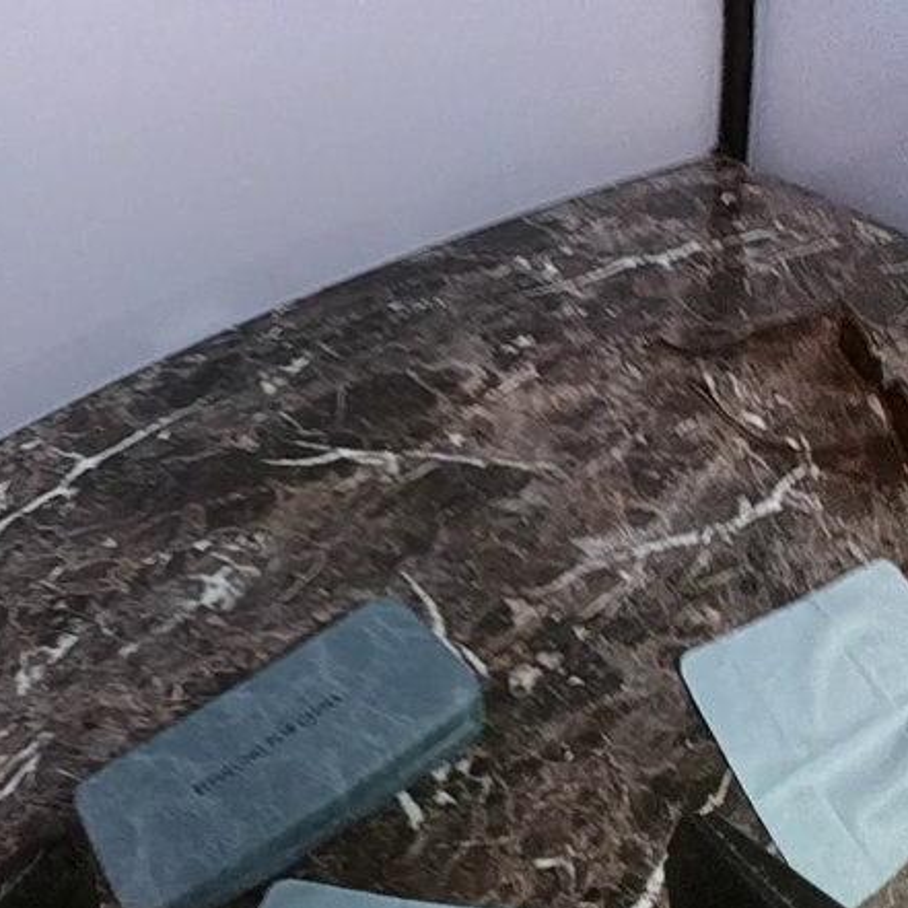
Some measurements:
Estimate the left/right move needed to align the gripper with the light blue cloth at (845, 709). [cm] Right 20.3 cm
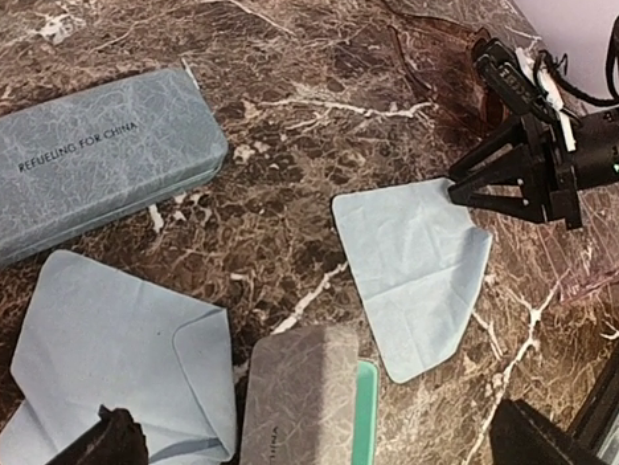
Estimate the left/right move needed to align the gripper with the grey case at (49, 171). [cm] Left 12.9 cm
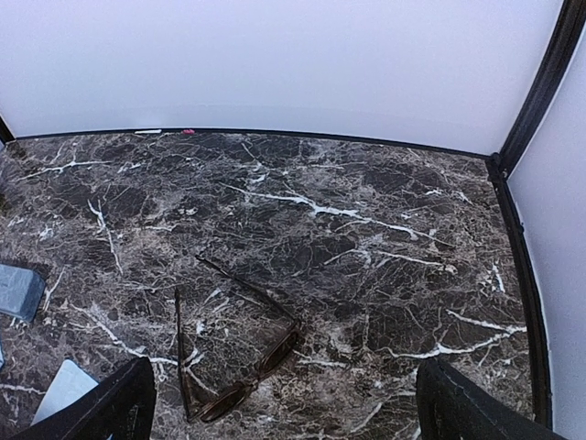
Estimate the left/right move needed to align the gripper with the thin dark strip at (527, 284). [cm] Right 33.6 cm
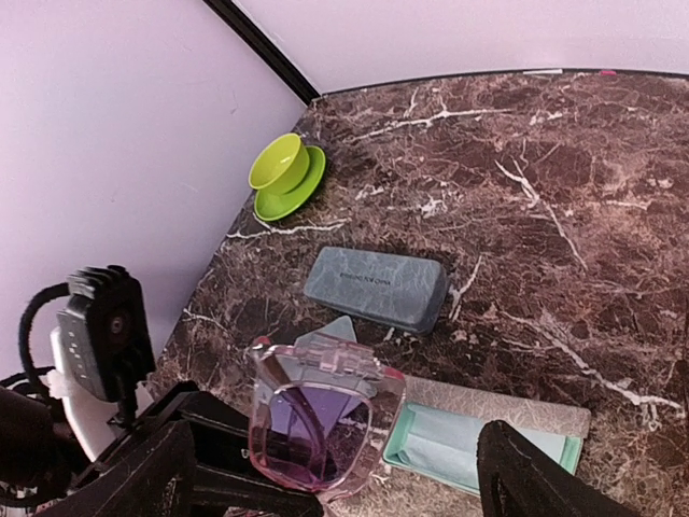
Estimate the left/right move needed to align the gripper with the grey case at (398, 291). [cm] Right 5.9 cm
